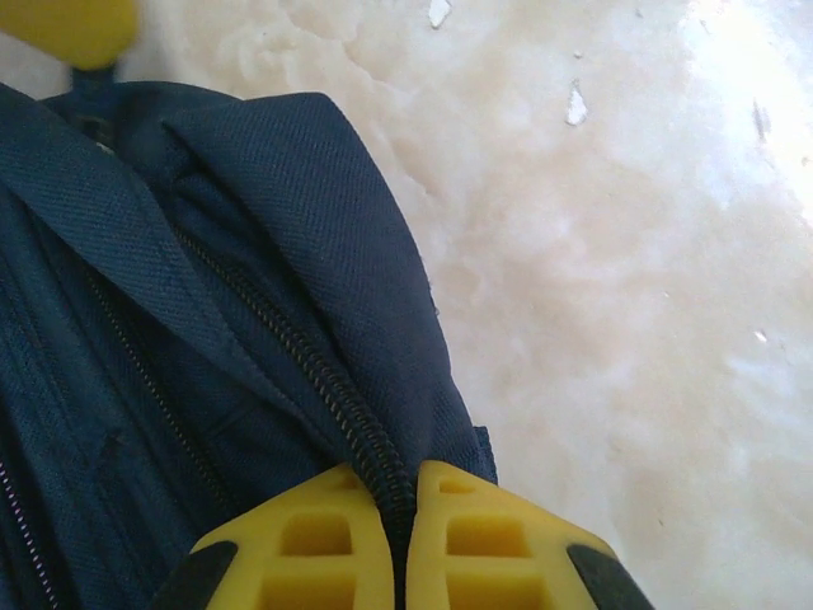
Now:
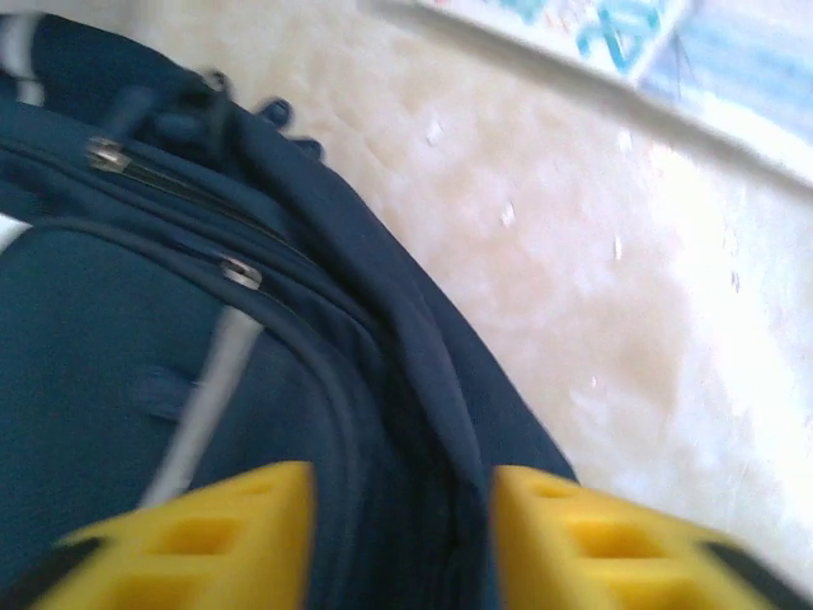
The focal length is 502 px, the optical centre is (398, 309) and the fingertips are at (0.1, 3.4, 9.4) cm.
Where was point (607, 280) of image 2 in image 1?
[754, 173]
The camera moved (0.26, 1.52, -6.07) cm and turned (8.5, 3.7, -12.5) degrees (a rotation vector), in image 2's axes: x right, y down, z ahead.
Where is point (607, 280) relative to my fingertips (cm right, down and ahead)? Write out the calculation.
In image 1: (754, 173)
Lens distortion: small
Corrected for the turn = (754, 173) rotated by (-8.5, -3.7, 12.5) degrees = (714, 325)
Parallax in x = 714 − 607 = 107 px
Pixels from centre = 714 − 398 = 316 px
Depth = (focal length × move right − pixels from centre × move ahead) / parallax = (502 × 0.26 − 316 × (-6.07)) / 107 = (130.52 − (-1918.12)) / 107 = 2048.64 / 107 = 19.1 cm
Right of the camera = (x − centre x) × depth / focal length = (607 − 398) × 19.1 / 502 = 8.0 cm
Down from the camera = (y − centre y) × depth / focal length = (280 − 309) × 19.1 / 502 = -1.1 cm
From the fingertips = (right, down, depth) − fingertips = (8.0, -1.1, 19.1) − (0.1, 3.4, 9.4) = (7.9, -4.5, 9.7) cm
Would the fingertips close on that exact spot? no
